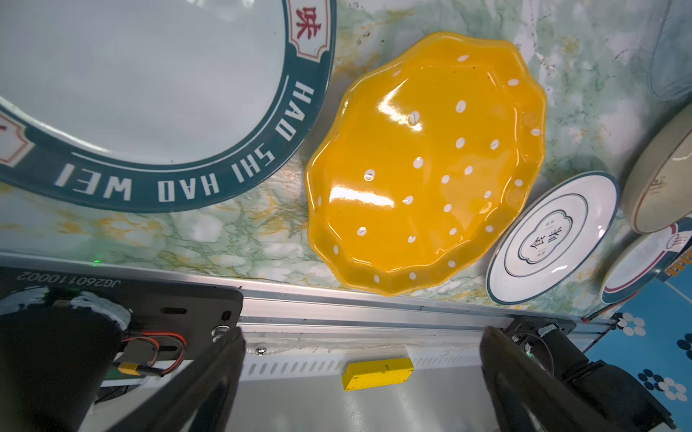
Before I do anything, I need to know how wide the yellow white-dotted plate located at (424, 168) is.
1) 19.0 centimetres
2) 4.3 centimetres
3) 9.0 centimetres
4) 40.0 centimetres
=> 1
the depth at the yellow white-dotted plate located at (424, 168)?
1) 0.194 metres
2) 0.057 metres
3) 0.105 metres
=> 1
